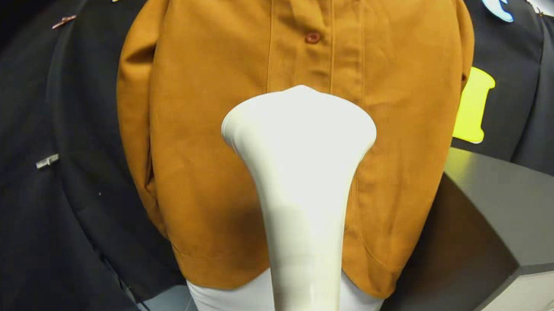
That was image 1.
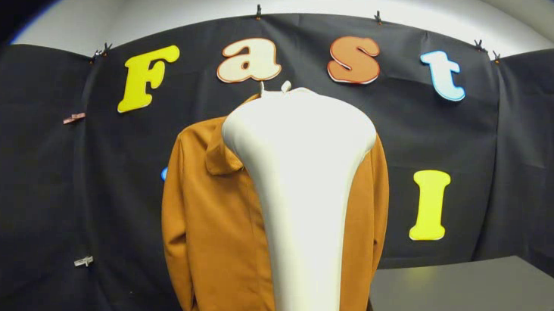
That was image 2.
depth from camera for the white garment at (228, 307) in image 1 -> About 33.2 centimeters.
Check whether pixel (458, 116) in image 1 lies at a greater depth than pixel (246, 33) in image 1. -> yes
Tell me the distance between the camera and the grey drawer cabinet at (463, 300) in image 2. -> The depth is 29.7 centimeters.
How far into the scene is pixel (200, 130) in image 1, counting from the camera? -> Its depth is about 24.8 centimeters.
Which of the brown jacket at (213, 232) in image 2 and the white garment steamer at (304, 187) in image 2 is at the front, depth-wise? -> The white garment steamer is nearer the lens.
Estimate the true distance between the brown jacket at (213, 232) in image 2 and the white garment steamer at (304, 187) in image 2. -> approx 35.1 centimeters
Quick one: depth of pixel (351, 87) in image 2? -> 85.5 centimeters from the camera.
